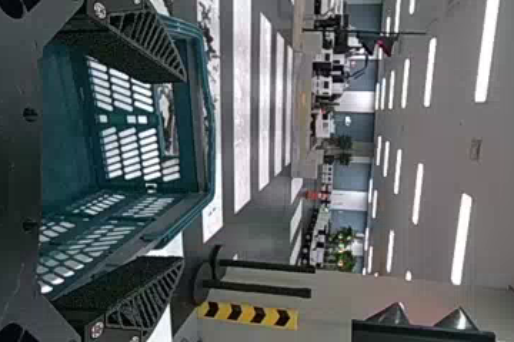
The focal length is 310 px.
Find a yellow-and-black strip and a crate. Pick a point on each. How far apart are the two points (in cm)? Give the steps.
Yellow-and-black strip: pixel (277, 318), depth ≈ 234.6 cm
Crate: pixel (113, 150), depth ≈ 39.1 cm
Difference in the image plane ≈ 116.2 cm
Depth difference = 234.6 − 39.1 = 195.5 cm
Straight-line distance = √(difference in the image plane² + depth difference²) = √(116.2² + 195.5²) = 227.4 cm
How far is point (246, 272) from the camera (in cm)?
315.0
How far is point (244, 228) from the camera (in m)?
3.58
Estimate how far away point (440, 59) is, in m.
5.36
